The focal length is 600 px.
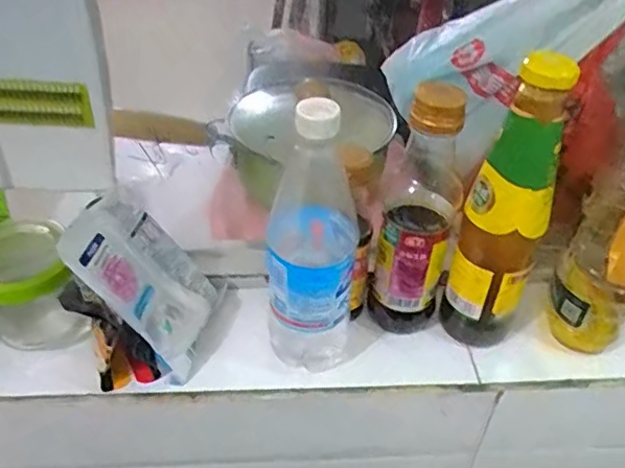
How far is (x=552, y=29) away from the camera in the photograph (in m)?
0.520

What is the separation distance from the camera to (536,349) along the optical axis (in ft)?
1.958

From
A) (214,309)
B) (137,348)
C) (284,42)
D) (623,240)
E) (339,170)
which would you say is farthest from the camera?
(284,42)

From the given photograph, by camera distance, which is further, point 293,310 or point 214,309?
point 214,309

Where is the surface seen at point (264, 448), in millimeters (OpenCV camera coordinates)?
(-48, 215, 605)

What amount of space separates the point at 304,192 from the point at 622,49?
0.310m

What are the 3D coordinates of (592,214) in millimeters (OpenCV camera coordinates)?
(233, -16, 503)

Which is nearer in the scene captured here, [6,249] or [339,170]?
[339,170]

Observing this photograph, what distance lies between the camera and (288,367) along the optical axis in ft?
1.741

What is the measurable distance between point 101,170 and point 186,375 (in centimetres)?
23.9

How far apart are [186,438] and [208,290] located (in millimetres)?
139

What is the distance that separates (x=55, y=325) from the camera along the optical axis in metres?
0.571

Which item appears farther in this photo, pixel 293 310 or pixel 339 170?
pixel 293 310

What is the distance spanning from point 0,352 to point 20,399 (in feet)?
0.189

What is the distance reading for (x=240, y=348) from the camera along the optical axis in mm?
544

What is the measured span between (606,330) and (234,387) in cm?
35.1

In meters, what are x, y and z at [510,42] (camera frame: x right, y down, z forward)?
(0.176, -0.170, 0.535)

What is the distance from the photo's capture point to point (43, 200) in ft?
1.791

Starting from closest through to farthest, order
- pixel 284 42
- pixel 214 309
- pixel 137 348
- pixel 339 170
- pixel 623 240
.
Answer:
pixel 339 170 < pixel 623 240 < pixel 137 348 < pixel 214 309 < pixel 284 42

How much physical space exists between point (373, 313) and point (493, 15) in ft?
0.951

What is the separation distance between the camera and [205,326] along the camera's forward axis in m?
0.551

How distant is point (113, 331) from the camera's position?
49.3 centimetres

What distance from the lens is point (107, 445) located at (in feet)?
1.844
